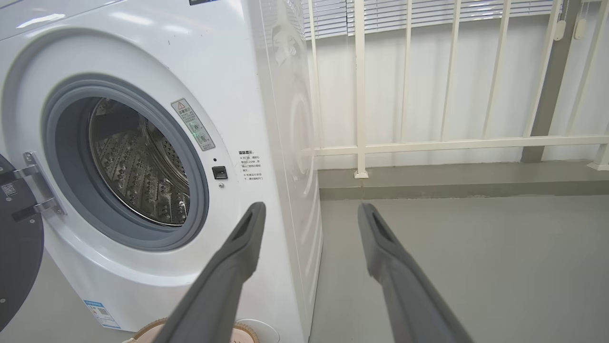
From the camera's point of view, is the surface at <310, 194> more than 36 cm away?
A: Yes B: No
A
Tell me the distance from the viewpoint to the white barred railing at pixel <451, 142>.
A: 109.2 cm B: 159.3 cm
A
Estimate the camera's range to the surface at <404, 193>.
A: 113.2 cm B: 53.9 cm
A
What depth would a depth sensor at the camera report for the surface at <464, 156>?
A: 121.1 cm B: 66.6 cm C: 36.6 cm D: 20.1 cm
A
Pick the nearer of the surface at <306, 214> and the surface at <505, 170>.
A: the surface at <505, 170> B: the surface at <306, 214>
B
